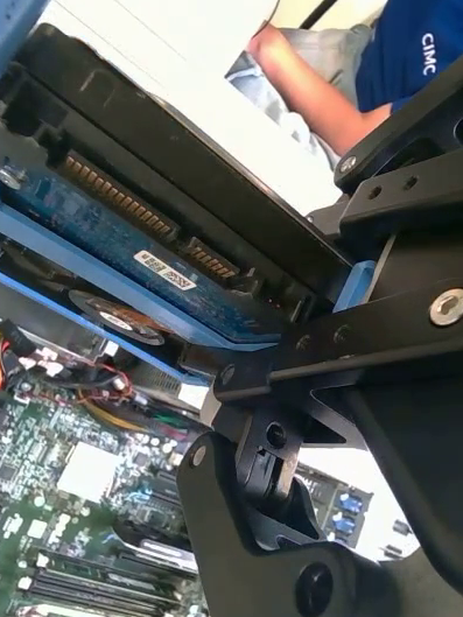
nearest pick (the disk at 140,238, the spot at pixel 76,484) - the disk at 140,238
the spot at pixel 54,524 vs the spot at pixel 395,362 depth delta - 0.341 m
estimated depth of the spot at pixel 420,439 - 0.064 m
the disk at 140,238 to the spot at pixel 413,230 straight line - 0.055 m
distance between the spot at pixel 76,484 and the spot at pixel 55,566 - 0.073 m
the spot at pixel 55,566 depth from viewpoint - 0.405 m
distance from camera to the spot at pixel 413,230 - 0.089 m
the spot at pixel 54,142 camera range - 0.086 m
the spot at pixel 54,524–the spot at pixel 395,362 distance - 0.431 m
